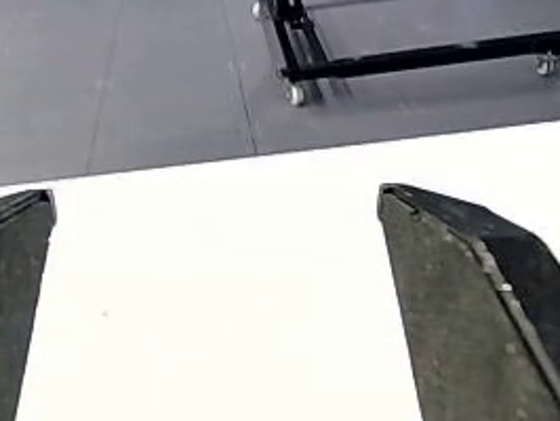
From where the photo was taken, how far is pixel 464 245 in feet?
0.245

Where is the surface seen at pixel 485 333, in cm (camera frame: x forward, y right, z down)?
(7.0, 2.1, 1.3)

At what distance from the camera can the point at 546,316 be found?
0.066 meters

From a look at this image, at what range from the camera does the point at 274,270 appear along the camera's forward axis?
0.321m

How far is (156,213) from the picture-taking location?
1.183 feet

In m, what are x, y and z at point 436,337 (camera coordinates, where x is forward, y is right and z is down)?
(0.083, 0.019, 0.015)

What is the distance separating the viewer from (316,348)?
0.285 metres

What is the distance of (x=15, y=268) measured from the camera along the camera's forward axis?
0.283 feet

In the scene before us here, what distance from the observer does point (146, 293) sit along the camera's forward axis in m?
0.312

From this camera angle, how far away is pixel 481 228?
78 millimetres

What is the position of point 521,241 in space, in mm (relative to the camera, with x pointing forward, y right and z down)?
(75, 26, 3)

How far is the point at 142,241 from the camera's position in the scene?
1.125ft
